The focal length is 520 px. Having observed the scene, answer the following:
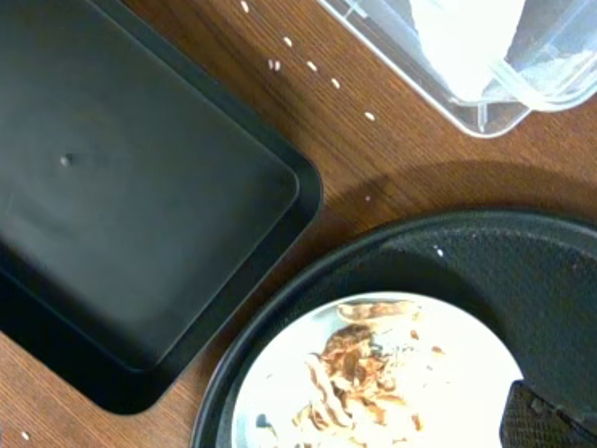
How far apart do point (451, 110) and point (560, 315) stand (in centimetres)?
14.9

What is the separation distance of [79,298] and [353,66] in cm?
22.5

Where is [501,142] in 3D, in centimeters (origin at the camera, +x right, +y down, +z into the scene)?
(12.4, -5.0, 33.4)

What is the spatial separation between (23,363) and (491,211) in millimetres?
313

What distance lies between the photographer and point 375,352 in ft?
1.103

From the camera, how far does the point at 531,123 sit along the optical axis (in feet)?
1.096

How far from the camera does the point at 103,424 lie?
0.339 meters

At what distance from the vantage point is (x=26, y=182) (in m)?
0.314

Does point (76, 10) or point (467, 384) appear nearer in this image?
point (76, 10)

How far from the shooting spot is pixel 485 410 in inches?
13.61

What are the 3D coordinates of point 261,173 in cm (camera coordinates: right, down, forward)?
(-2.4, -3.1, 32.4)

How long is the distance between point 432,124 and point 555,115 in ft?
0.251

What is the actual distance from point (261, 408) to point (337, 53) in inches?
8.93

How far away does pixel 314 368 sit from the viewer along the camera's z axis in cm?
33.2

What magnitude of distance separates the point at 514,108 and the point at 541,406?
0.907 feet

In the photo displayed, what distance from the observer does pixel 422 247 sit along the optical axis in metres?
0.334

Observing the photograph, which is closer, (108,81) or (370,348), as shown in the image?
(108,81)

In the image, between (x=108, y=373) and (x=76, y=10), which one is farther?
(x=108, y=373)

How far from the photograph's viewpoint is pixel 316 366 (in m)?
0.332

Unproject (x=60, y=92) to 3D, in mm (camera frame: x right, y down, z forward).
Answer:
(-146, -80, 309)

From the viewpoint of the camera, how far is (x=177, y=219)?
1.063 ft
